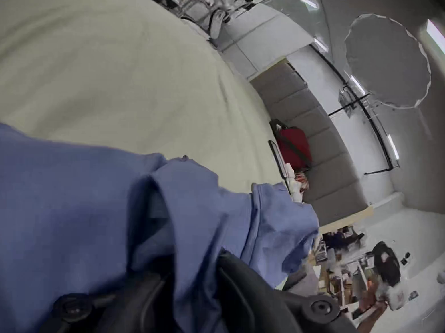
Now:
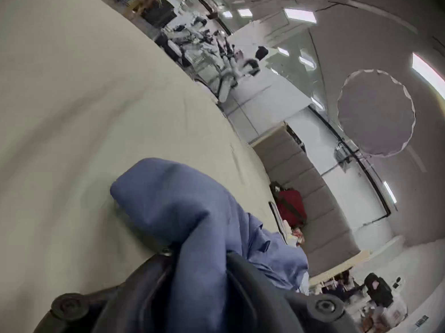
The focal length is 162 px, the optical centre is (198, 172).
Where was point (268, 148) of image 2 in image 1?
[267, 81]
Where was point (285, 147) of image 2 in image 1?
[287, 81]
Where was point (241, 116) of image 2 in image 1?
[237, 52]
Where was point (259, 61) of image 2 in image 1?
out of view
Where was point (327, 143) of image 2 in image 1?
[331, 85]
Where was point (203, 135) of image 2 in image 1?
[169, 57]
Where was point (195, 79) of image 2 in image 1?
[182, 18]
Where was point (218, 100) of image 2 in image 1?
[210, 37]
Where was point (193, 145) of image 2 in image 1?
[142, 66]
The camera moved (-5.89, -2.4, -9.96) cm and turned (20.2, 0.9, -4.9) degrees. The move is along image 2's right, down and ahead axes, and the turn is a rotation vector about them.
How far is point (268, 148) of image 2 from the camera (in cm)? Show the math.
Match in image 1: (267, 81)
Lens distortion: too large to triangulate
Depth ≈ 125.5 cm
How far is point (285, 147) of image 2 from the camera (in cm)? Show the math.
Match in image 1: (287, 81)
Lens distortion: too large to triangulate
Depth ≈ 115.2 cm
